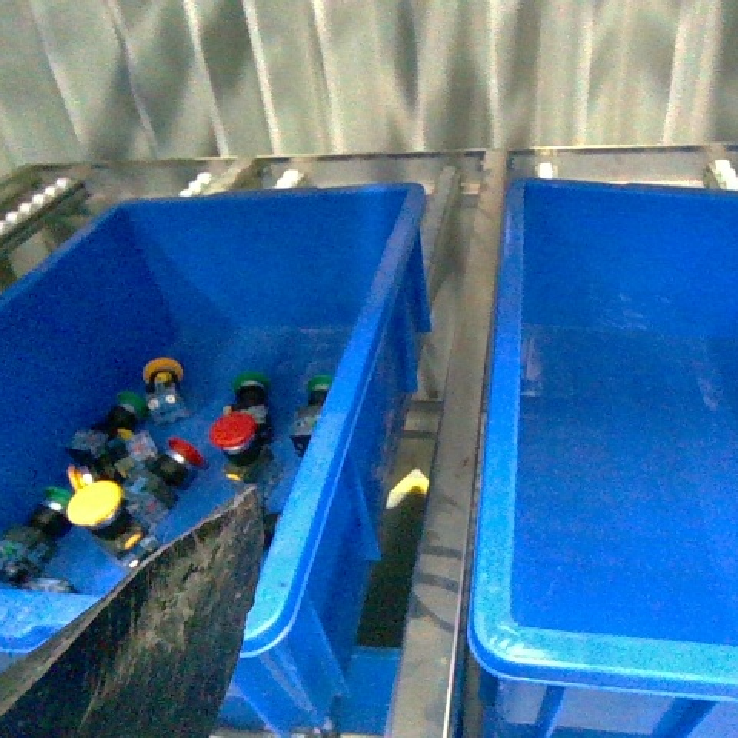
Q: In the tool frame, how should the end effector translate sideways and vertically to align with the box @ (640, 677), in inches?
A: You'd move 2.6 in right and 6.2 in down.
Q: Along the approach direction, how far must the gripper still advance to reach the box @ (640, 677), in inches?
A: Still 3.0 in.
